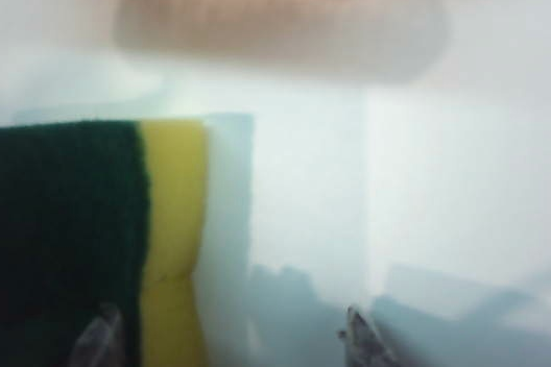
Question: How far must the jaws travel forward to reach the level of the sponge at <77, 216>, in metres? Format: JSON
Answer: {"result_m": 0.025}

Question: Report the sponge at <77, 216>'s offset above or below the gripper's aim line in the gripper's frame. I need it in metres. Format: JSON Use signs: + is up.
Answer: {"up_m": 0.003}

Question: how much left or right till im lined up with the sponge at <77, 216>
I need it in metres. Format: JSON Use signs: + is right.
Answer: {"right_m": -0.041}

